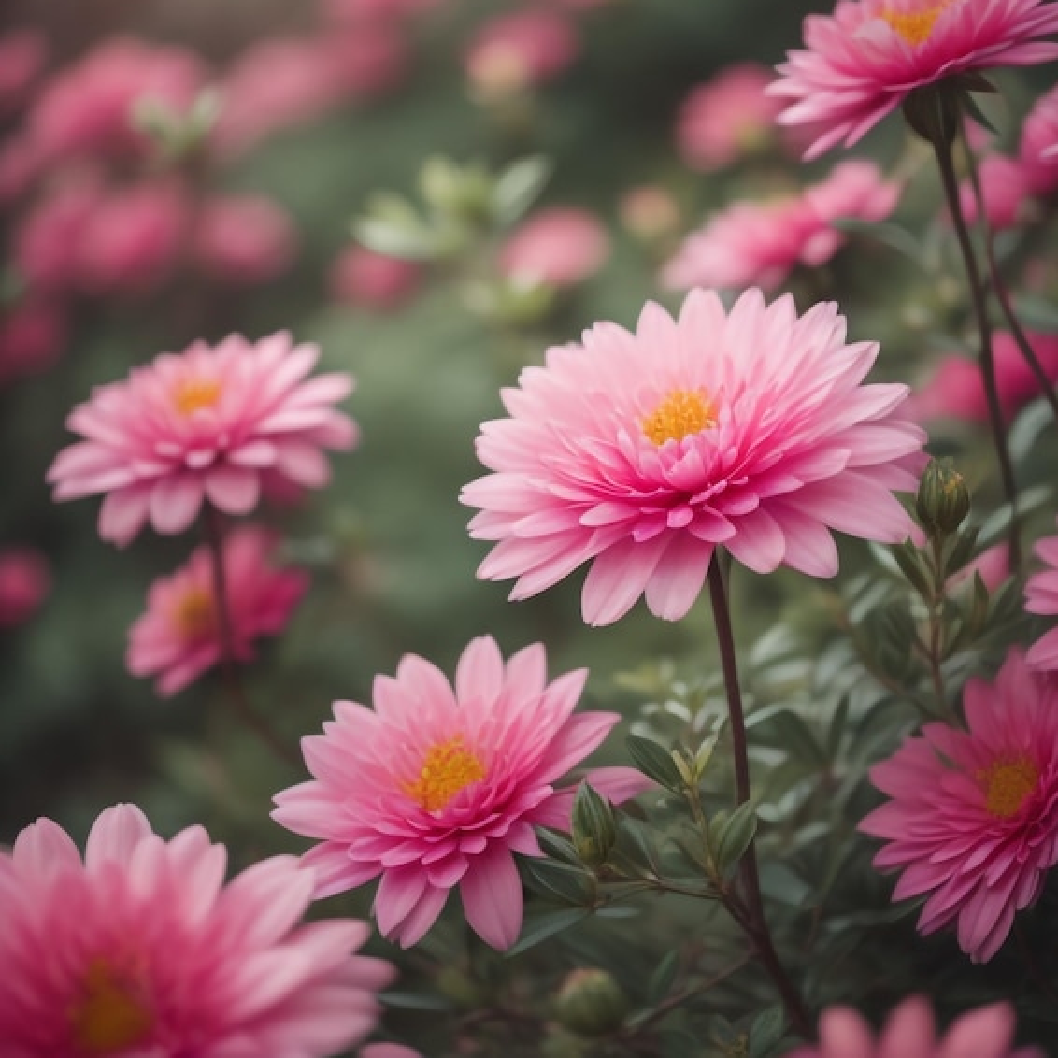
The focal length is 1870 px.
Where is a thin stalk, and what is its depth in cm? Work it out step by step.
Position in the image: (748, 860)
Opposite edges: (711, 561), (804, 1036)
Span in pixels = √((804 - 711)² + (1036 - 561)²) = 484 px
Physical span ≈ 6.9 cm
Distance = focal length × physical span / span in pixels = 1870 × 6.9 / 484 = 26.7 cm
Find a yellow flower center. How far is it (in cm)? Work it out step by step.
Position in the image: (109, 1010)
Opposite edges: (105, 1053), (113, 965)
Span in pixels = √((113 - 105)² + (1053 - 965)²) = 88 px
Physical span ≈ 1.1 cm
Distance = focal length × physical span / span in pixels = 1870 × 1.1 / 88 = 23.4 cm
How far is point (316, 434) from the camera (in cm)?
33.3
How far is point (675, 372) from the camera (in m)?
0.282
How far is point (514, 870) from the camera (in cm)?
25.7
